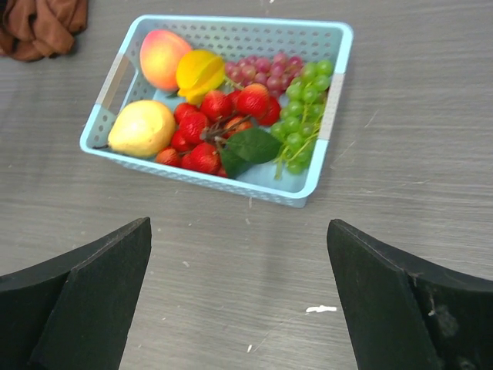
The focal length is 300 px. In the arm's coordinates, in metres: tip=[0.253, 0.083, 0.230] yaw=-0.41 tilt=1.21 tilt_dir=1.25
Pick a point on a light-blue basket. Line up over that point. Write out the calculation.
Light-blue basket: pixel (235, 38)
Where the gripper would land: (288, 263)
Gap right in the picture: about -0.048 m
Gap up in the picture: about 0.286 m
Picture right, in the arm's axes = (cos(yaw), sin(yaw)) = (cos(-0.41), sin(-0.41)) = (0.917, -0.399)
Picture up, in the arm's axes = (-sin(yaw), cos(yaw)) = (0.399, 0.917)
Move = gap right * picture right + gap up * picture up = -0.048 * (0.917, -0.399) + 0.286 * (0.399, 0.917) = (0.070, 0.281) m
Target = tip + move = (0.253, 0.083) + (0.070, 0.281) = (0.323, 0.364) m
Distance to move = sqrt(0.070^2 + 0.281^2) = 0.290 m
Lined up before the move (within 0.02 m)? 0.290 >= 0.02, so no
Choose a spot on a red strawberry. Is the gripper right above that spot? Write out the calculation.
Red strawberry: pixel (204, 156)
Where the gripper would land: (288, 263)
Gap right in the picture: about -0.081 m
Gap up in the picture: about 0.113 m
Picture right, in the arm's axes = (cos(yaw), sin(yaw)) = (cos(-0.41), sin(-0.41)) = (0.917, -0.399)
Picture up, in the arm's axes = (-sin(yaw), cos(yaw)) = (0.399, 0.917)
Move = gap right * picture right + gap up * picture up = -0.081 * (0.917, -0.399) + 0.113 * (0.399, 0.917) = (-0.029, 0.136) m
Target = tip + move = (0.253, 0.083) + (-0.029, 0.136) = (0.224, 0.219) m
Distance to move = sqrt((-0.029)^2 + 0.136^2) = 0.139 m
Lined up (within 0.02 m)? 0.139 >= 0.02, so no
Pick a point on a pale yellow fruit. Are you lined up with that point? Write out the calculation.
Pale yellow fruit: pixel (142, 130)
Where the gripper would land: (288, 263)
Gap right in the picture: about -0.165 m
Gap up in the picture: about 0.158 m
Picture right, in the arm's axes = (cos(yaw), sin(yaw)) = (cos(-0.41), sin(-0.41)) = (0.917, -0.399)
Picture up, in the arm's axes = (-sin(yaw), cos(yaw)) = (0.399, 0.917)
Move = gap right * picture right + gap up * picture up = -0.165 * (0.917, -0.399) + 0.158 * (0.399, 0.917) = (-0.088, 0.211) m
Target = tip + move = (0.253, 0.083) + (-0.088, 0.211) = (0.165, 0.294) m
Distance to move = sqrt((-0.088)^2 + 0.211^2) = 0.229 m
Lined up (within 0.02 m)? 0.229 >= 0.02, so no
